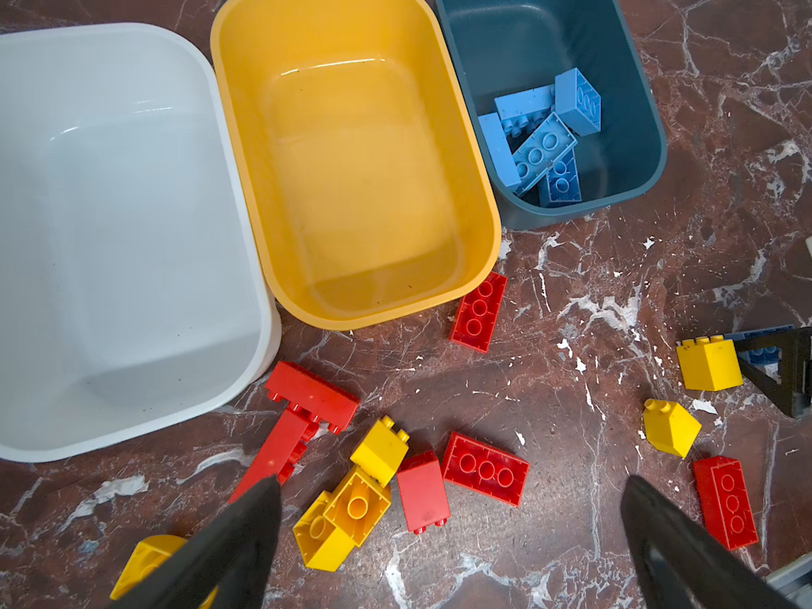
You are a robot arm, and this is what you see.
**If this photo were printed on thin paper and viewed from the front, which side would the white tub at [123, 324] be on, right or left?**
left

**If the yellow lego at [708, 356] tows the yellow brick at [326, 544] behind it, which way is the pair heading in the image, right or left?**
right

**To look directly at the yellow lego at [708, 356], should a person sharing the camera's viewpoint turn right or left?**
right

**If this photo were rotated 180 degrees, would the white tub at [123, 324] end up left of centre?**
no

